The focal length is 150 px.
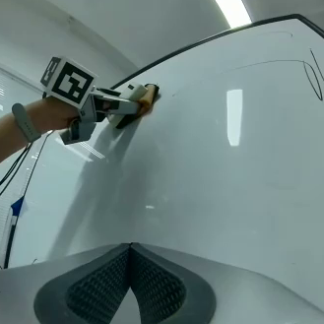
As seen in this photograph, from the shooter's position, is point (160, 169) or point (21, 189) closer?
point (160, 169)

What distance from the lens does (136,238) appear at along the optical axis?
0.621 feet

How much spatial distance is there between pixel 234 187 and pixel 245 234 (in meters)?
0.050

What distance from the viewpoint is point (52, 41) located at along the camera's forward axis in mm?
1157

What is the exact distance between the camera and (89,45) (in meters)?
1.523

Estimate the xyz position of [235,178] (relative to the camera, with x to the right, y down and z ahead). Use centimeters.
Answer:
(8.4, 1.8, 16.5)

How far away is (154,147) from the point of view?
0.819 ft

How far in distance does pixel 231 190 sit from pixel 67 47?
2.145 meters

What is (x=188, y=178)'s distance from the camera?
19.4 cm

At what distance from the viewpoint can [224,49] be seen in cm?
26.9

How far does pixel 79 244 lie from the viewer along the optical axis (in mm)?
239

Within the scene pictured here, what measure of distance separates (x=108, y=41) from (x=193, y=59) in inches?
73.09

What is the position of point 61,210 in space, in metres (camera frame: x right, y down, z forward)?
(-0.263, 0.128, 0.326)

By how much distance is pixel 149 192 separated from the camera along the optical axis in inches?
8.46

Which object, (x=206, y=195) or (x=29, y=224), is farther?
(x=29, y=224)

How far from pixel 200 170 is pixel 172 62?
304 millimetres

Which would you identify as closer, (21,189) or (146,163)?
(146,163)
